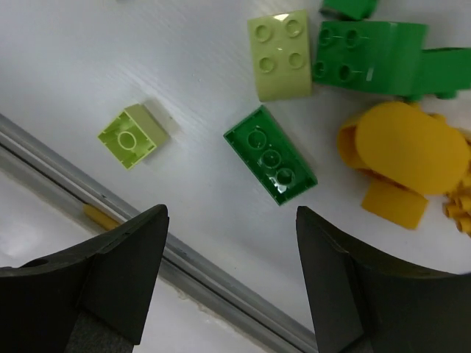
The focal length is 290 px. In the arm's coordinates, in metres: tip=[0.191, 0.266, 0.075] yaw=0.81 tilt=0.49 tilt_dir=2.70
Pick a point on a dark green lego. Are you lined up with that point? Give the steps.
Dark green lego: at (370, 56)
Going straight down, the gripper lands at: (246, 172)
Error right in the picture ≈ 0.063 m
Error up in the picture ≈ 0.074 m
Picture right, in the arm's axes = (cos(yaw), sin(yaw)) = (cos(0.81), sin(0.81)) = (0.689, 0.724)
Picture up, in the arm's axes = (-sin(yaw), cos(yaw)) = (-0.724, 0.689)
Move = error right × picture right + error up × picture up = 0.063 × (0.689, 0.724) + 0.074 × (-0.724, 0.689) = (-0.010, 0.097) m
Target = tip + move = (0.191, 0.266) + (-0.010, 0.097) = (0.181, 0.363) m
Distance to move = √((-0.010)² + 0.097²) = 0.098 m
Lined up (within 0.02 m)? 0.098 ≥ 0.02, so no
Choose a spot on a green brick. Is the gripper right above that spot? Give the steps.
Green brick: at (257, 139)
Going straight down, the gripper lands at: (246, 172)
Error right in the picture ≈ 0.007 m
Error up in the picture ≈ 0.022 m
Picture right, in the arm's axes = (cos(yaw), sin(yaw)) = (cos(0.81), sin(0.81)) = (0.689, 0.724)
Picture up, in the arm's axes = (-sin(yaw), cos(yaw)) = (-0.724, 0.689)
Move = error right × picture right + error up × picture up = 0.007 × (0.689, 0.724) + 0.022 × (-0.724, 0.689) = (-0.011, 0.020) m
Target = tip + move = (0.191, 0.266) + (-0.011, 0.020) = (0.180, 0.286) m
Distance to move = √((-0.011)² + 0.020²) = 0.023 m
Lined up (within 0.02 m)? 0.023 ≥ 0.02, so no
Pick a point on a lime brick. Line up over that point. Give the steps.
Lime brick: at (133, 135)
Going straight down, the gripper lands at: (246, 172)
Error right in the picture ≈ -0.074 m
Error up in the picture ≈ 0.025 m
Picture right, in the arm's axes = (cos(yaw), sin(yaw)) = (cos(0.81), sin(0.81)) = (0.689, 0.724)
Picture up, in the arm's axes = (-sin(yaw), cos(yaw)) = (-0.724, 0.689)
Move = error right × picture right + error up × picture up = -0.074 × (0.689, 0.724) + 0.025 × (-0.724, 0.689) = (-0.069, -0.036) m
Target = tip + move = (0.191, 0.266) + (-0.069, -0.036) = (0.122, 0.230) m
Distance to move = √((-0.069)² + (-0.036)²) = 0.078 m
Lined up before moving (within 0.02 m)? 0.078 ≥ 0.02, so no
